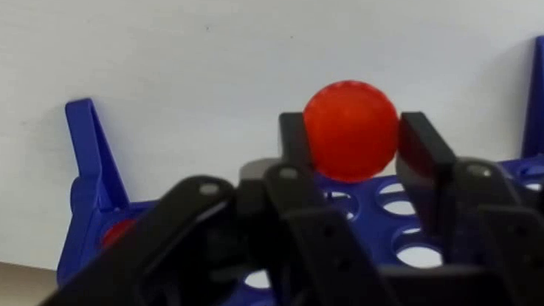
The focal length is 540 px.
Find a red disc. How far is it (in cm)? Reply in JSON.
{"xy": [351, 119], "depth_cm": 17.1}
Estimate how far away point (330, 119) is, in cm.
17.1
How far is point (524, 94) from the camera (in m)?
0.32
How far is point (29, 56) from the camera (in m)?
0.29
